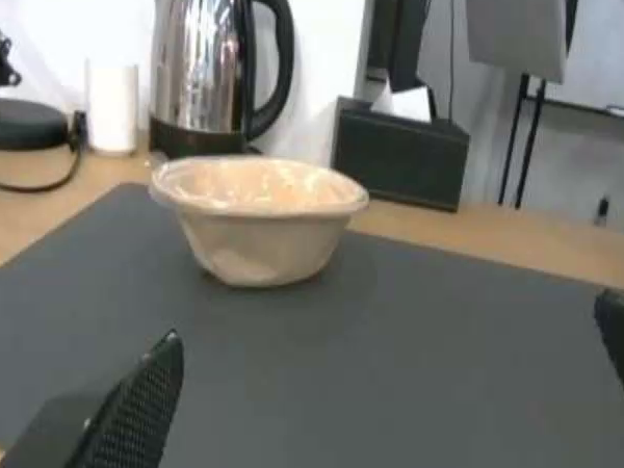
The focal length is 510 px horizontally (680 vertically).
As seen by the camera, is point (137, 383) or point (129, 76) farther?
point (129, 76)

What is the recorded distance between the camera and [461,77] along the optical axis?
111.61 inches

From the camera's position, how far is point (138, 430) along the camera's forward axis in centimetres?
9.7

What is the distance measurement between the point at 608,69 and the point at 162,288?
9.332 ft

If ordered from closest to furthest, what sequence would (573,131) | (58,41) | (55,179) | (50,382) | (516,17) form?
(50,382), (55,179), (58,41), (516,17), (573,131)

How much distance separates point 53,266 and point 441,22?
2.690 metres

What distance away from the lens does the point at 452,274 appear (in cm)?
56.6

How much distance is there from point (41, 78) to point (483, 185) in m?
2.496

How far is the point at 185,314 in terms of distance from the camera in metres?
0.391

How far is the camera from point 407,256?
0.588 m

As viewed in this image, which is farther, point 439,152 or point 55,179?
point 439,152

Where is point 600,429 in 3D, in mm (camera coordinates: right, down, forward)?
(210, 106, 348)

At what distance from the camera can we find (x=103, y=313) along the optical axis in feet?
1.219

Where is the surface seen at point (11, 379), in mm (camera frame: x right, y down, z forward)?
(-171, 63, 296)

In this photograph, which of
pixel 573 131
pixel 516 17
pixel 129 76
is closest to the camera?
pixel 129 76

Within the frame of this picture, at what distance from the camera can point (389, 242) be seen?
2.034 feet

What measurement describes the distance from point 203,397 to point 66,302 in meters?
0.135

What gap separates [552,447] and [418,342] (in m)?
0.124

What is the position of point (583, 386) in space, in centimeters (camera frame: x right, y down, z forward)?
(22.4, 9.4, 39.7)

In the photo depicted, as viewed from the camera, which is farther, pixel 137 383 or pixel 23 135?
pixel 23 135

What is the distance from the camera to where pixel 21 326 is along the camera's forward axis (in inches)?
13.43

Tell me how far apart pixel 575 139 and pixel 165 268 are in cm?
293.4

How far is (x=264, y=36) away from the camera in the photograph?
848 mm
